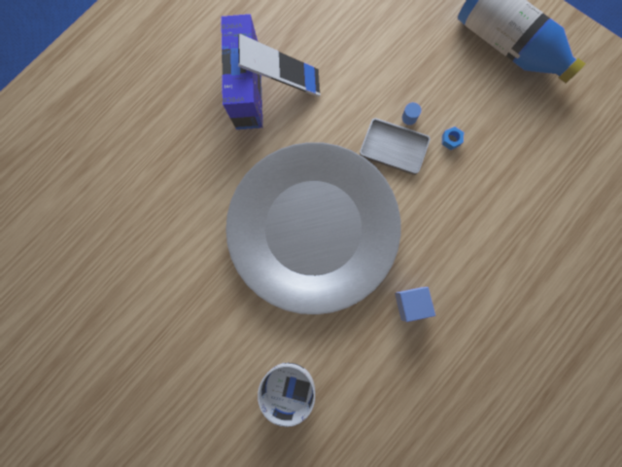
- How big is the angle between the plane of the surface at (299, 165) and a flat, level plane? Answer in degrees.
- 23°
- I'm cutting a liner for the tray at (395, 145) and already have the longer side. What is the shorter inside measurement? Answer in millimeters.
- 55 mm
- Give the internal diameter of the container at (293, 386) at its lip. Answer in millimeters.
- 65 mm
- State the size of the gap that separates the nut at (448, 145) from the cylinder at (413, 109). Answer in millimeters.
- 41 mm
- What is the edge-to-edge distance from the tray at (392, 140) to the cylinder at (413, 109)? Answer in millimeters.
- 11 mm
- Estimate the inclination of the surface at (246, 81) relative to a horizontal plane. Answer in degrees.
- 0°
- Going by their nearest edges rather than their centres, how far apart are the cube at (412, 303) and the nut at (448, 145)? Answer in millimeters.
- 197 mm
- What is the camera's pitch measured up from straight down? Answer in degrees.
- 10°
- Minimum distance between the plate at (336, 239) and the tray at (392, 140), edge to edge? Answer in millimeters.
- 15 mm
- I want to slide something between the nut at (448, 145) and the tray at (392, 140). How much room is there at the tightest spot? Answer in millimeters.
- 18 mm
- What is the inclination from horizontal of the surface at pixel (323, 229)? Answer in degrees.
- 0°
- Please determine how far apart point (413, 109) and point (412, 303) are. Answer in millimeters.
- 262 mm
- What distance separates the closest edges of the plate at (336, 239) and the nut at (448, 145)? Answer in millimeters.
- 101 mm
